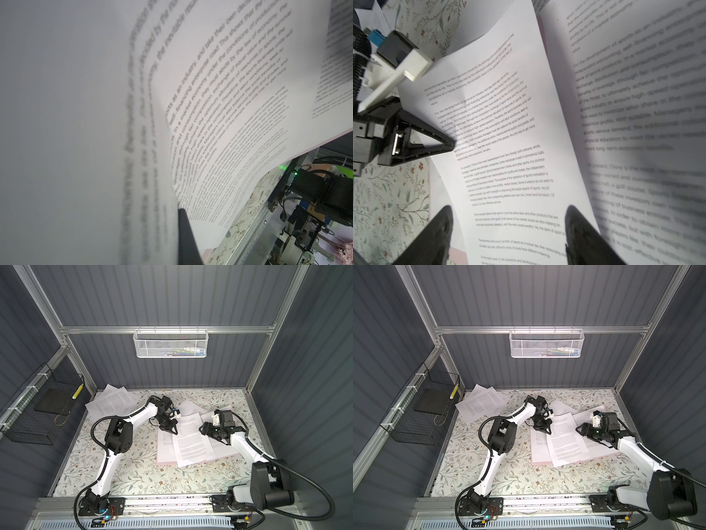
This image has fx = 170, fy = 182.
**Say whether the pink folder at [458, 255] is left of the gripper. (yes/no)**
yes

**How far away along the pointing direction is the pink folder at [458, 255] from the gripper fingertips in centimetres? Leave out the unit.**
8.9

